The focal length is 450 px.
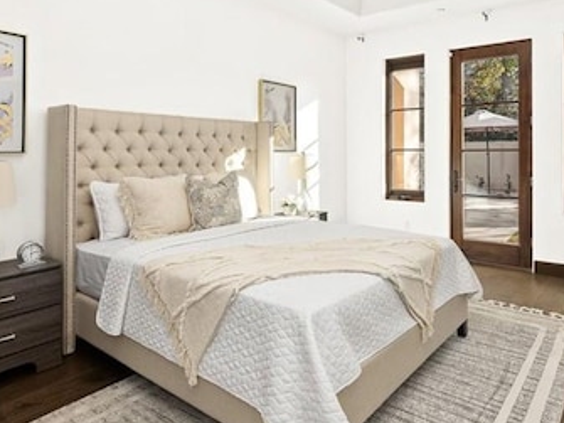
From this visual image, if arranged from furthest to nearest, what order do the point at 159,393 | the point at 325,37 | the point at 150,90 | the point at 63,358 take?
the point at 325,37 → the point at 150,90 → the point at 63,358 → the point at 159,393

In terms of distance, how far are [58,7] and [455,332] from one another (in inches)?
128

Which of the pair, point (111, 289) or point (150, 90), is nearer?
point (111, 289)

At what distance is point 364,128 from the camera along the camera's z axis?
5.26 metres

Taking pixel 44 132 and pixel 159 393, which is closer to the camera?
pixel 159 393

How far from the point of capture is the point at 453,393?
222cm

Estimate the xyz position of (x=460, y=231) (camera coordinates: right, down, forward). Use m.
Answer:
(1.94, 0.21, 4.65)

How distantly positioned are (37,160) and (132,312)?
1274mm

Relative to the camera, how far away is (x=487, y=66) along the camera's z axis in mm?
4210

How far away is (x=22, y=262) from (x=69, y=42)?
1.39 meters

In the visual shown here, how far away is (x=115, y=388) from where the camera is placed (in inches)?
99.8

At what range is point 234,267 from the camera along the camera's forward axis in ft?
7.16

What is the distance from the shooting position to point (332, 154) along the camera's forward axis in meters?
5.22

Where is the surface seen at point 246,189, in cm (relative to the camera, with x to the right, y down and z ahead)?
(-27, -20, 377)

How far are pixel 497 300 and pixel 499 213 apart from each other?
1.26 meters

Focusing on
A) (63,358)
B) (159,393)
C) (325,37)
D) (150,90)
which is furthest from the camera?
(325,37)

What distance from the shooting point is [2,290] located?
257cm

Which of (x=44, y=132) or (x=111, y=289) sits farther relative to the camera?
(x=44, y=132)

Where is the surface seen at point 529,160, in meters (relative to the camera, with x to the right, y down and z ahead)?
(2.44, -0.49, 4.05)

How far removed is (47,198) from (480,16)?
4099mm

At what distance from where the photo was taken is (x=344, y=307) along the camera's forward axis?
5.85 ft

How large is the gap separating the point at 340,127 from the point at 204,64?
2.05 m

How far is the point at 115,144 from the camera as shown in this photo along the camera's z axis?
324 cm
